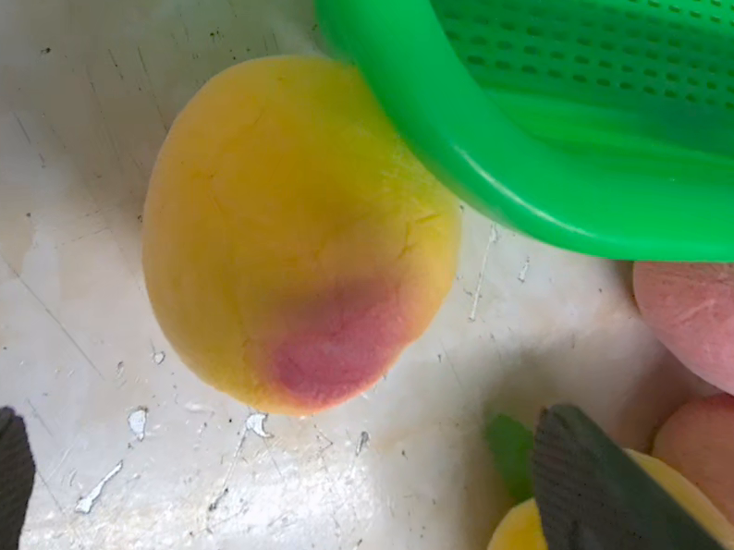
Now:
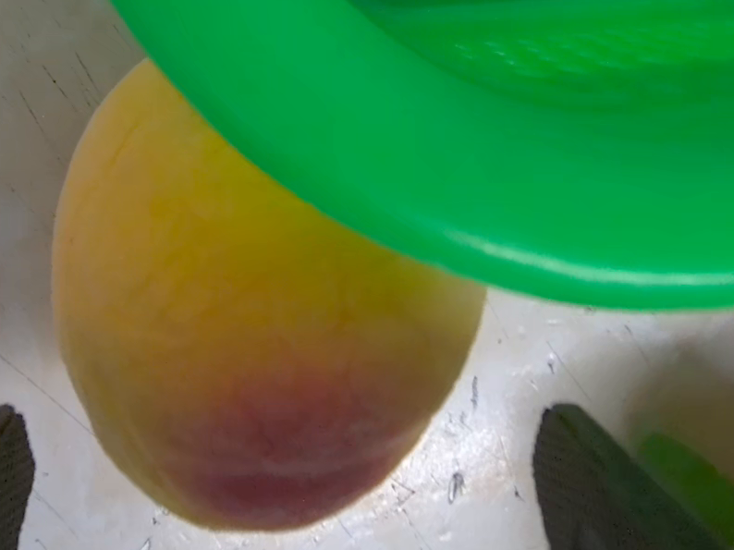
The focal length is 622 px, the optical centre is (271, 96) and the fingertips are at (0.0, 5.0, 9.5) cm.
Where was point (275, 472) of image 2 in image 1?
[329, 353]
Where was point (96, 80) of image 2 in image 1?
[151, 73]
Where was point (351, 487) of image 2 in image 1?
[355, 386]
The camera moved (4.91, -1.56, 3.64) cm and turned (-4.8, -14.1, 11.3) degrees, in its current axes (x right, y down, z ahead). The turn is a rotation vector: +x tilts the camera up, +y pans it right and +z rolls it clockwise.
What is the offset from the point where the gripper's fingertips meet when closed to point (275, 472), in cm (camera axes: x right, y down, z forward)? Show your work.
Match in image 1: (329, 353)
Lens distortion: small
With the camera's turn undone = (329, 353) rotated by (4.8, 14.1, -11.3) degrees = (532, 276)
Shift in x = 532 − 275 = 257 px
Pixels from centre = 532 − 271 = 261 px
Depth = (focal length × move right − pixels from centre × move ahead) / shift = (622 × 4.91 − 261 × 3.64) / 257 = (3054.02 − 950.04) / 257 = 2103.98 / 257 = 8.2 cm
Right of the camera ≈ 0.0 cm
Down from the camera ≈ 4.6 cm
From the fingertips = (right, down, depth) − fingertips = (0.0, 4.6, 8.2) − (0.0, 5.0, 9.5) = (0.0, -0.4, -1.3) cm
Between the fingers? yes
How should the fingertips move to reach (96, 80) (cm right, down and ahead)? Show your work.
Match in image 1: (151, 73)
Lens distortion: small
With the camera's turn undone = (151, 73) rotated by (4.8, 14.1, -11.3) degrees = (297, 30)
Shift in x = 297 − 96 = 201 px
Pixels from centre = 297 − 271 = 26 px
Depth = (focal length × move right − pixels from centre × move ahead) / shift = (622 × 4.91 − 26 × 3.64) / 201 = (3054.02 − 94.64) / 201 = 2959.38 / 201 = 14.7 cm
Right of the camera = (x − centre x) × depth / focal length = (96 − 271) × 14.7 / 622 = -4.1 cm
Down from the camera = (y − centre y) × depth / focal length = (80 − 96) × 14.7 / 622 = -0.4 cm
From the fingertips = (right, down, depth) − fingertips = (-4.1, -0.4, 14.7) − (0.0, 5.0, 9.5) = (-4.1, -5.4, 5.2) cm
Between the fingers? no
